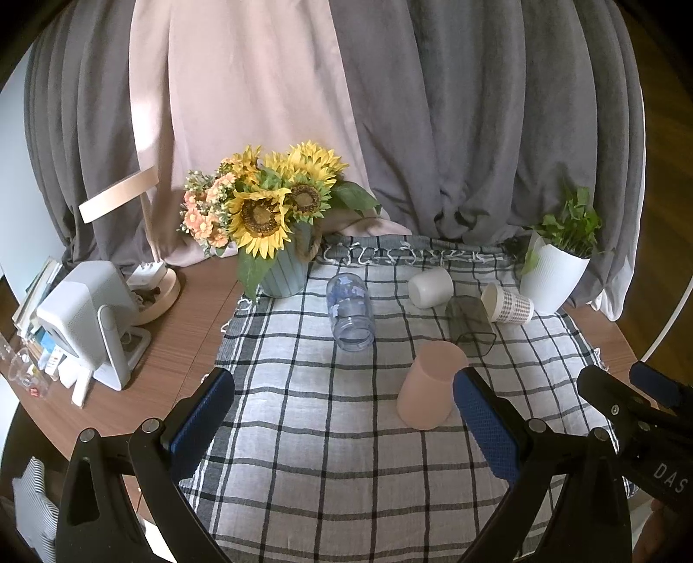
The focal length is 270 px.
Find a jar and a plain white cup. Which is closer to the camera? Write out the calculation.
Jar: pixel (350, 309), depth ≈ 38.6 cm
Plain white cup: pixel (432, 288), depth ≈ 44.0 cm
Depths: 38.6 < 44.0
Closer: jar
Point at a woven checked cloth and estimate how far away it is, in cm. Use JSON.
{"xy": [314, 470], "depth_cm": 26.4}
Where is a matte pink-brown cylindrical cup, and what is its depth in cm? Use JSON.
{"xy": [424, 399], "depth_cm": 26.4}
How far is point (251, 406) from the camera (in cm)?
32.8
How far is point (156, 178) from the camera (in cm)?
39.1
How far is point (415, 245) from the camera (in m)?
0.59
